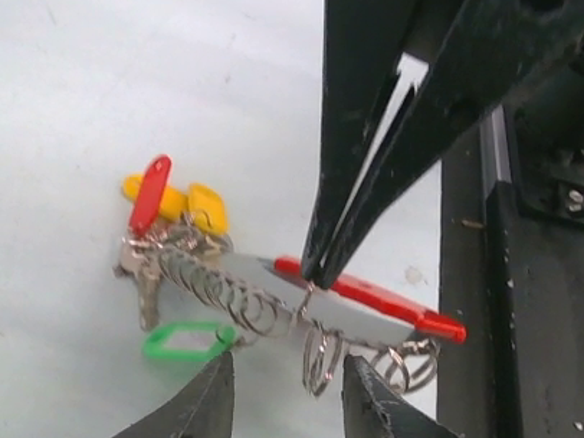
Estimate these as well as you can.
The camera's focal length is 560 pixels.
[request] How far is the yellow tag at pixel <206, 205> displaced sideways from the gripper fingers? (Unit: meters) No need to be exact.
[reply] Left by 0.04 meters
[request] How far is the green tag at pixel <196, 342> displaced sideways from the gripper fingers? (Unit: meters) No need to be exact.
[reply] Left by 0.04 meters
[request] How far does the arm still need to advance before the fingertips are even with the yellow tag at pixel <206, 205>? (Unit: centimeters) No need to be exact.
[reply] 15 centimeters
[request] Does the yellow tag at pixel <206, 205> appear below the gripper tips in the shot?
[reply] No
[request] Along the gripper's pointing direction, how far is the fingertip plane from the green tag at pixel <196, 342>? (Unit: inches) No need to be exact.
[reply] 3 inches
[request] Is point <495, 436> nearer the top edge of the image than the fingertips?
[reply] No
